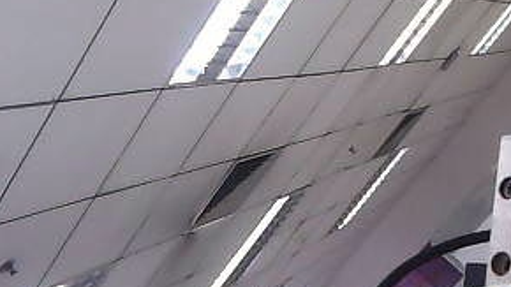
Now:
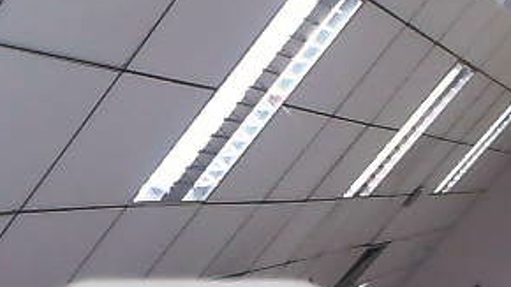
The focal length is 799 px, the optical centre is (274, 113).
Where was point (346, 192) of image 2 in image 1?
[381, 60]
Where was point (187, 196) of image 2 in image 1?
[222, 74]
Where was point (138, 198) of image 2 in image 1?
[173, 80]
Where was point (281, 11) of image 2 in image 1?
out of view
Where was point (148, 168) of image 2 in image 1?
[180, 49]
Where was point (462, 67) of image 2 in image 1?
out of view
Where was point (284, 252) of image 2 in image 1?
[323, 124]
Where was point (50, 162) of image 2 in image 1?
[82, 50]
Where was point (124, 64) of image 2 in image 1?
out of view
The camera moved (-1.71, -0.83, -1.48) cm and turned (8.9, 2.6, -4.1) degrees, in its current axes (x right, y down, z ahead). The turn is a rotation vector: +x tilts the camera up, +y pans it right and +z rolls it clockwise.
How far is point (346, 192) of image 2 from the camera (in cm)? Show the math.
Same point in image 1: (381, 60)
Lens distortion: small
Corrected for the turn = (381, 60) rotated by (-8.9, -2.6, 4.1) degrees = (344, 191)
Parallax in x = 344 - 346 = -2 px, too small to triangulate
Estimated depth: about 481.8 cm
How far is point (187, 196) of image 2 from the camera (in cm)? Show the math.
Same point in image 1: (222, 74)
Lens distortion: small
Corrected for the turn = (222, 74) rotated by (-8.9, -2.6, 4.1) degrees = (184, 194)
Parallax in x = 184 - 187 = -3 px, too small to triangulate
Estimated depth: about 336.0 cm
